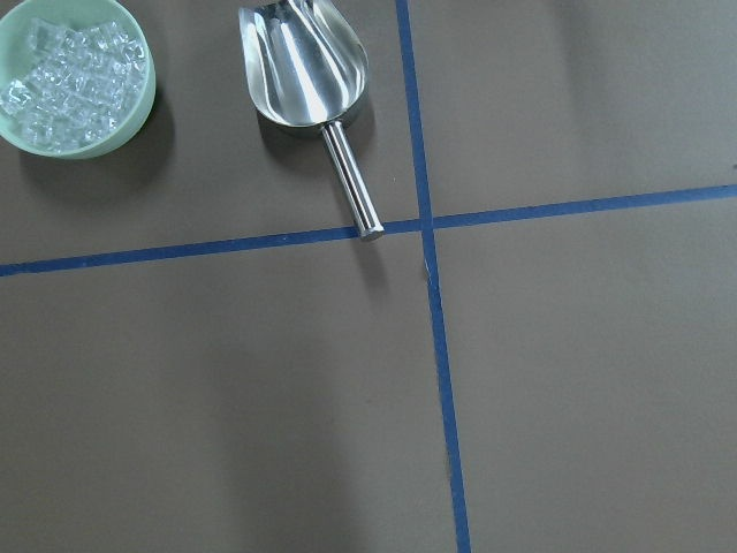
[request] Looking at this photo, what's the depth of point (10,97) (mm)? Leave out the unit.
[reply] 418
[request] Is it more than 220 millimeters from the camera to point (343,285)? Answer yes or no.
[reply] Yes
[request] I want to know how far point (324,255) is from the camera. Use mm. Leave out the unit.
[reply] 438
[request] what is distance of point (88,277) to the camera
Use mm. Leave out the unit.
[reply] 443
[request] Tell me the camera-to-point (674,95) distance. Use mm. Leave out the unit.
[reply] 442
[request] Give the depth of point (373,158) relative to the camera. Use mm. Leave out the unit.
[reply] 445
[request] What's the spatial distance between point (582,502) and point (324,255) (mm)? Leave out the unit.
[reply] 280
